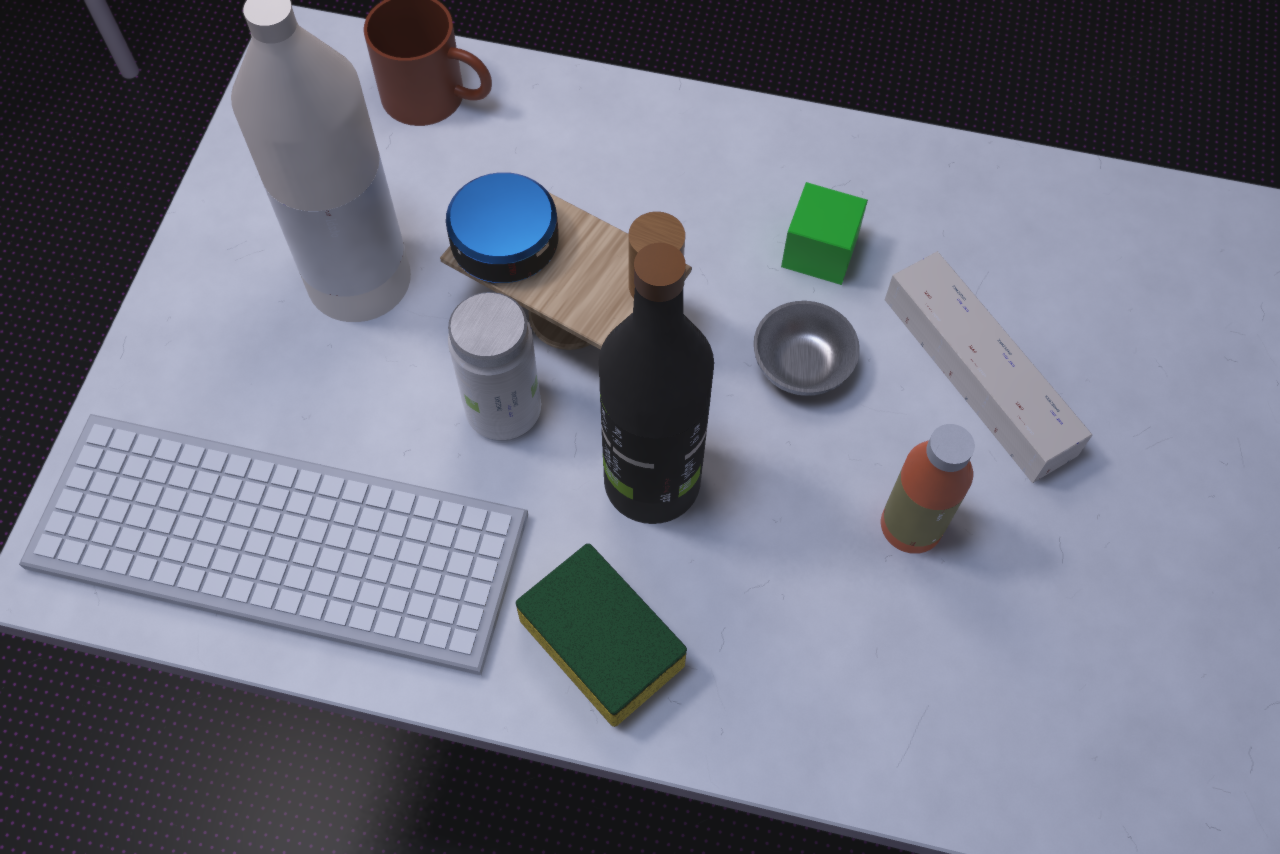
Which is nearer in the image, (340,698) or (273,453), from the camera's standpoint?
(340,698)

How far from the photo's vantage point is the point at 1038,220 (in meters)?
1.14

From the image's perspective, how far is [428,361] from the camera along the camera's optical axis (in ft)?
3.52

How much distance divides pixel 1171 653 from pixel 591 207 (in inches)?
23.23

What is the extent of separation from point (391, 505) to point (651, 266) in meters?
0.34

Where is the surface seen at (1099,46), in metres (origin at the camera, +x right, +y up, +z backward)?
(0.752, 0.623, -2.143)

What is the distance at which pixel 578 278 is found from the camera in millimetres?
1013

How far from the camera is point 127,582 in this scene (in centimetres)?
97.0

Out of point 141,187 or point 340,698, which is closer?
point 340,698

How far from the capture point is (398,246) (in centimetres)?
105.4

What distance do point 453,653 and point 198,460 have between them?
25.6cm

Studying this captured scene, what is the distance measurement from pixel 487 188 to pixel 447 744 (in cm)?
85.5

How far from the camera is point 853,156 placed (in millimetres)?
1168

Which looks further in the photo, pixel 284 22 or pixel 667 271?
pixel 284 22

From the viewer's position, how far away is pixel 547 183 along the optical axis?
1.15 meters

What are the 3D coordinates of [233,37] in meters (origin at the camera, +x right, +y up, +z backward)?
(-0.665, 0.637, -2.140)

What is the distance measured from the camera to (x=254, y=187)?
3.770 feet
